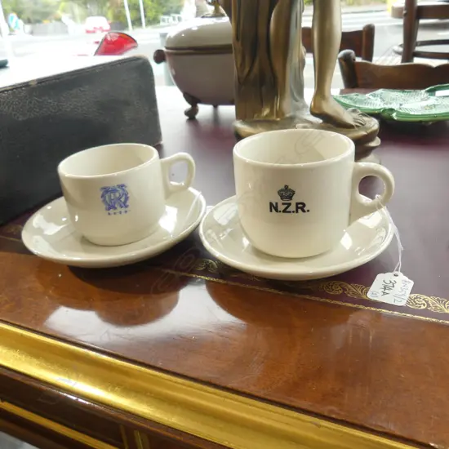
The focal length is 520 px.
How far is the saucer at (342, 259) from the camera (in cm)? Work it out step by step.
Edge pixels: (198, 230), (389, 245)
Real size ≈ 14.9 cm
Size in pixels = √((389 - 198)² + (245 - 230)²) = 192 px
Distance = focal length × real size / size in pixels = 520 × 14.9 / 192 = 40.4 cm
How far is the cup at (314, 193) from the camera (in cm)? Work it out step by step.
Edge pixels: (235, 191), (393, 191)
Real size ≈ 11.8 cm
Size in pixels = 393 - 235 = 158 px
Distance = focal length × real size / size in pixels = 520 × 11.8 / 158 = 38.8 cm
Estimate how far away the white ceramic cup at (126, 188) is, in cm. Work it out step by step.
Edge pixels: (58, 175), (194, 175)
Real size ≈ 11.4 cm
Size in pixels = 194 - 58 = 136 px
Distance = focal length × real size / size in pixels = 520 × 11.4 / 136 = 43.6 cm
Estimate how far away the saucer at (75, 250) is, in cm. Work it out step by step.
Edge pixels: (21, 233), (201, 220)
Real size ≈ 15.5 cm
Size in pixels = √((201 - 21)² + (233 - 220)²) = 180 px
Distance = focal length × real size / size in pixels = 520 × 15.5 / 180 = 44.8 cm
